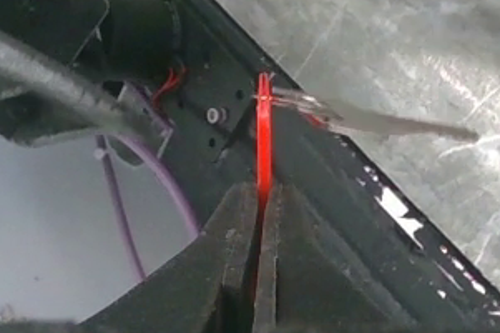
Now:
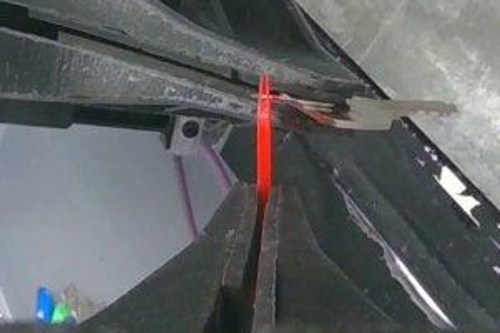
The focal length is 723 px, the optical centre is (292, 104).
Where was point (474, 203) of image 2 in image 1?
[417, 226]
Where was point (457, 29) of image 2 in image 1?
[395, 44]
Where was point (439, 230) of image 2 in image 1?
[381, 253]
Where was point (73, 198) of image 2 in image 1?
[4, 215]
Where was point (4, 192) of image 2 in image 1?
out of view
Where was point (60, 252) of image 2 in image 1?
out of view
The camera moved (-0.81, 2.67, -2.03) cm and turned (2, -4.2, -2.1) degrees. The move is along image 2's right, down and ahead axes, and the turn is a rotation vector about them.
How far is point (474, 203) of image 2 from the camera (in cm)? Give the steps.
In image 1: (417, 226)
Lens distortion: small
With the camera's turn undone = (417, 226) rotated by (-2, 4.2, 2.1) degrees = (468, 260)
Disparity in y = 260 - 203 = 57 px
Pixels from centre = 260 - 104 = 156 px
Depth = (focal length * move down - pixels from centre * move ahead) / disparity = (723 * 2.67 - 156 * (-2.03)) / 57 = (1930.41 - (-316.68)) / 57 = 2247.09 / 57 = 39.4 cm
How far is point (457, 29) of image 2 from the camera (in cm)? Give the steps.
In image 1: (395, 44)
Lens distortion: small
With the camera's turn undone = (395, 44) rotated by (-2, 4.2, 2.1) degrees = (451, 74)
Disparity in y = 74 - 29 = 45 px
Pixels from centre = 74 - 104 = -30 px
Depth = (focal length * move down - pixels from centre * move ahead) / disparity = (723 * 2.67 - (-30) * (-2.03)) / 45 = (1930.41 - 60.9) / 45 = 1869.51 / 45 = 41.5 cm
